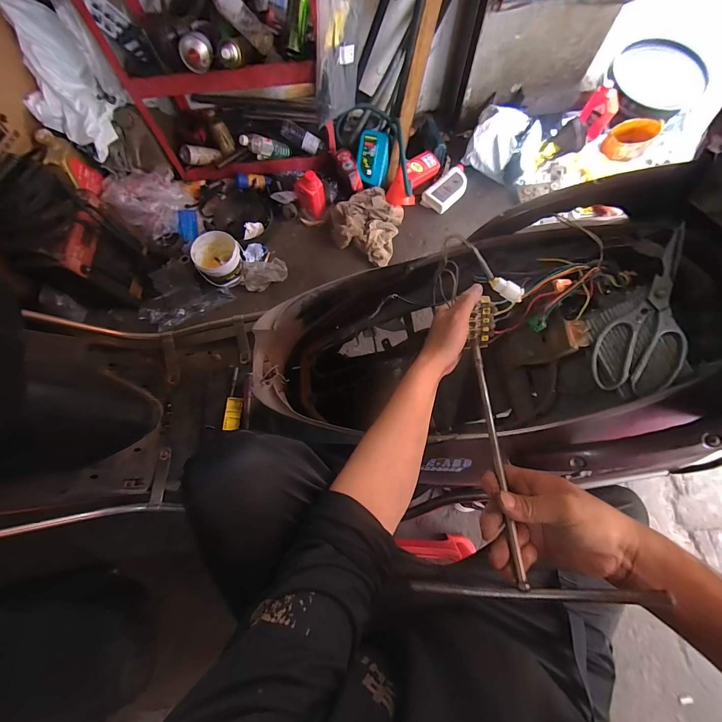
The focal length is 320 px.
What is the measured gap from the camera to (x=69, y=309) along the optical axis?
1103 mm

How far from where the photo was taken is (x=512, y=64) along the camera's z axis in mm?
1293

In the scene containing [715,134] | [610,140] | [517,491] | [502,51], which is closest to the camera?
[517,491]

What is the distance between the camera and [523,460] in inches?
17.34

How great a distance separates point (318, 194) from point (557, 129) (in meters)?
1.158

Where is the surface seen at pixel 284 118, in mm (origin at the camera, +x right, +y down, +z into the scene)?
(-299, -946, 1261)

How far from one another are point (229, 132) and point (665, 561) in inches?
65.96

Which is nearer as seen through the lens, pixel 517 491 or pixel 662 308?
pixel 517 491

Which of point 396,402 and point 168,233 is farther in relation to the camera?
point 168,233

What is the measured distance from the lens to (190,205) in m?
1.288

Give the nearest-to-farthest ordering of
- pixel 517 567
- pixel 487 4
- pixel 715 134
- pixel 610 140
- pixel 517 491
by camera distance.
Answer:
pixel 517 567, pixel 517 491, pixel 715 134, pixel 487 4, pixel 610 140

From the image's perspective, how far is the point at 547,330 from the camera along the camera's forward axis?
0.443m

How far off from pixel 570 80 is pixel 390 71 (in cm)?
75.2

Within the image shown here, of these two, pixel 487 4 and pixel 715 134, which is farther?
pixel 487 4

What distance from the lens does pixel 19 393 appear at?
1.756 ft

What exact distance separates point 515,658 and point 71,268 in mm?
1289

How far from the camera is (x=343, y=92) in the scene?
1.053 metres

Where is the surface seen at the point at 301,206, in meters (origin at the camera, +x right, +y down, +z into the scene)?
(-0.243, -0.635, 1.324)

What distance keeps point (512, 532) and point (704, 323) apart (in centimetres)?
40.6

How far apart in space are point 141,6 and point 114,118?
0.395m

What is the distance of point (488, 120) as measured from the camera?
52.03 inches

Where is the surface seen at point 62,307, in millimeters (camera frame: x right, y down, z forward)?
(-1003, -179, 1086)

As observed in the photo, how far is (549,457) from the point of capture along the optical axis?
1.399 feet
